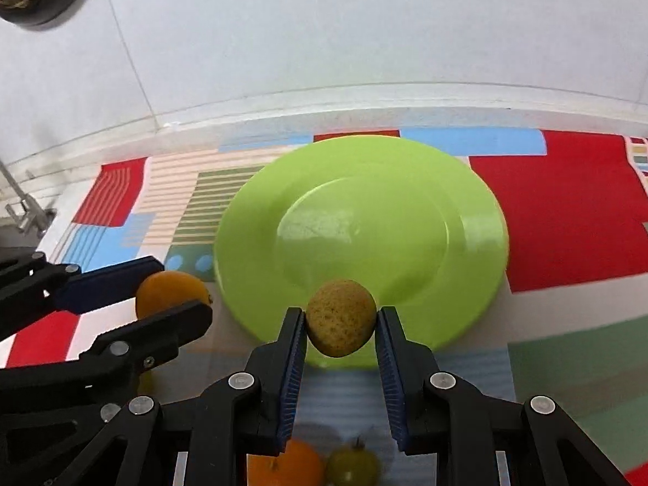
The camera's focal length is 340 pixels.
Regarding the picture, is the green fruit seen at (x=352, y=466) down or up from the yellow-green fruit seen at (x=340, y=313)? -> down
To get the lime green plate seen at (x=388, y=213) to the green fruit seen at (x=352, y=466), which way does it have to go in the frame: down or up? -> down
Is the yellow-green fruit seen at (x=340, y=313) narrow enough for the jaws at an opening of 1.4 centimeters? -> no
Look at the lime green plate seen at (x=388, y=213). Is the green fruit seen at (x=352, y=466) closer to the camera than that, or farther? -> closer
